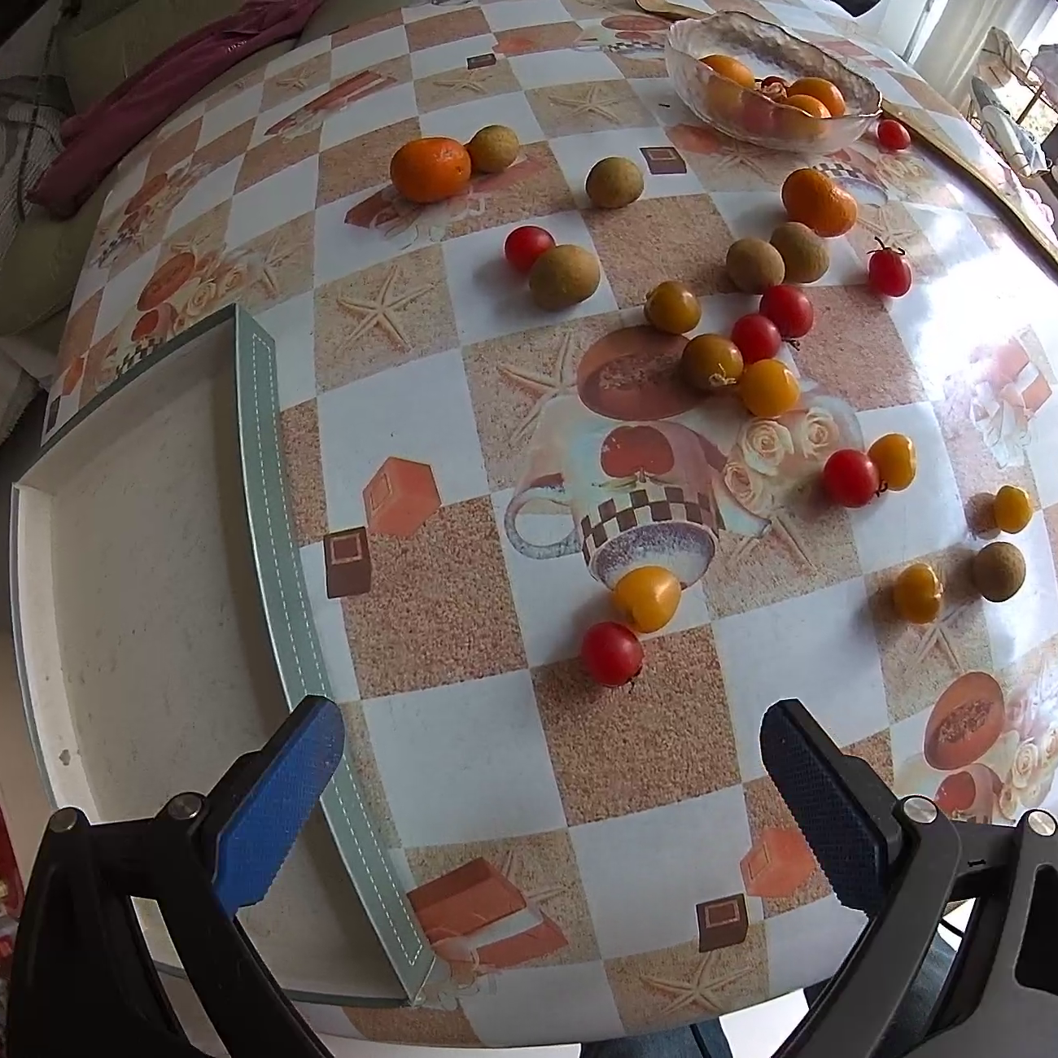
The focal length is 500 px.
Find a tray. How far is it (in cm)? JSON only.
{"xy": [167, 644], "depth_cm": 17.9}
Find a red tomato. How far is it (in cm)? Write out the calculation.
Location: (609, 648)
Opposite edges: (612, 622), (612, 686)
Size in pixels = 686 - 622 = 64 px
Real size ~ 2.1 cm
Depth = focal length * real size / size in pixels = 500 * 2.1 / 64 = 16.4 cm
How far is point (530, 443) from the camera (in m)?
0.181
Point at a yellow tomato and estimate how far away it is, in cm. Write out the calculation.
Location: (646, 596)
Opposite edges: (622, 615), (676, 577)
Size in pixels = sqrt((676 - 622)**2 + (615 - 577)**2) = 66 px
Real size ~ 2.1 cm
Depth = focal length * real size / size in pixels = 500 * 2.1 / 66 = 15.9 cm
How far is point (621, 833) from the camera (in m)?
0.162
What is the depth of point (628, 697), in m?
0.168
